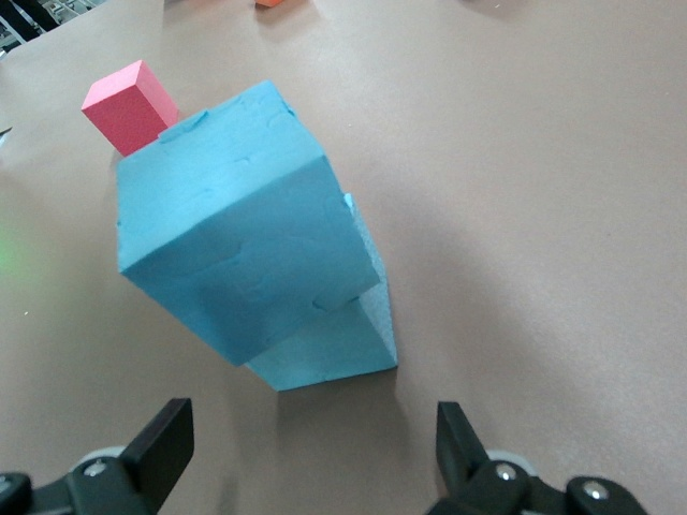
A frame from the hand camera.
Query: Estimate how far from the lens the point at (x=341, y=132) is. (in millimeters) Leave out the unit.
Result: 328
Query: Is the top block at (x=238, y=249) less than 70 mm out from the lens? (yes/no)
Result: No
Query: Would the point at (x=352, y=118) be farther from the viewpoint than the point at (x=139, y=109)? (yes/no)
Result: No
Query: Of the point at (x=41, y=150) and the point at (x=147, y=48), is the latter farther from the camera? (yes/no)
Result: Yes
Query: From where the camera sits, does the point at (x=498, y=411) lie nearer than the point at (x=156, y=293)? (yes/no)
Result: No
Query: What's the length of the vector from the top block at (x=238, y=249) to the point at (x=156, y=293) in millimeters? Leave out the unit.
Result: 26
